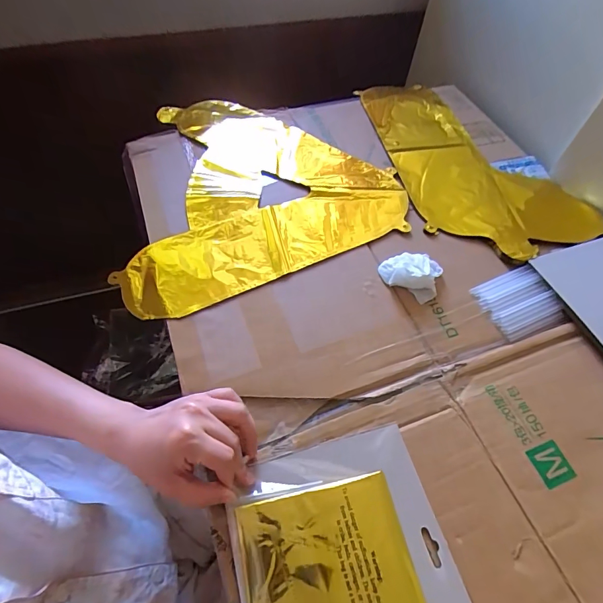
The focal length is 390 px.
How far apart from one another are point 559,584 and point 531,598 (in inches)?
1.03

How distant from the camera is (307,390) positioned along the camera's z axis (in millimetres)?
376

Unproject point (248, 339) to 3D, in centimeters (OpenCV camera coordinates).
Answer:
(-5.5, 4.0, 40.2)

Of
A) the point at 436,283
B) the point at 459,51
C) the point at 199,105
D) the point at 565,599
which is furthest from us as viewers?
the point at 459,51

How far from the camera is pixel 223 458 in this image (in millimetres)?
298

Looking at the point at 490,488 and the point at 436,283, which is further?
the point at 436,283

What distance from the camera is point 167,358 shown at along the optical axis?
91.5cm

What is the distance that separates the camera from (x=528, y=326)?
434mm

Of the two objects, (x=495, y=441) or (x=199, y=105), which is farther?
(x=199, y=105)

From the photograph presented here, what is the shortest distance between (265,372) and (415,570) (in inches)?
7.96

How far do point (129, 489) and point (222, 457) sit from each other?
0.714ft

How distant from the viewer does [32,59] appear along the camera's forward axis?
778 millimetres

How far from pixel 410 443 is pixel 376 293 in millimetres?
166

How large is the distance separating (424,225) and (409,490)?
318 millimetres

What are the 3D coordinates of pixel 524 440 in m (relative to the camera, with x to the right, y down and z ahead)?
(0.207, 0.129, 0.364)

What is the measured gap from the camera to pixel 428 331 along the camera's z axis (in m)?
0.42

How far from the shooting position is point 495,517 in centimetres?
32.7

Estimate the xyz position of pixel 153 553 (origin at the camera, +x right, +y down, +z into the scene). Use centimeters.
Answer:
(-14.9, 25.2, 38.5)

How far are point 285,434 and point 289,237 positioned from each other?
0.23 metres

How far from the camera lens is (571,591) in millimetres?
305

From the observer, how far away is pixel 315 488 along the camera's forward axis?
32.6 centimetres

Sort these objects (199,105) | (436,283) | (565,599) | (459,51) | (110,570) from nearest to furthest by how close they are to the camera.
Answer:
(565,599)
(110,570)
(436,283)
(199,105)
(459,51)

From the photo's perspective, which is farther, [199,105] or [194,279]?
[199,105]
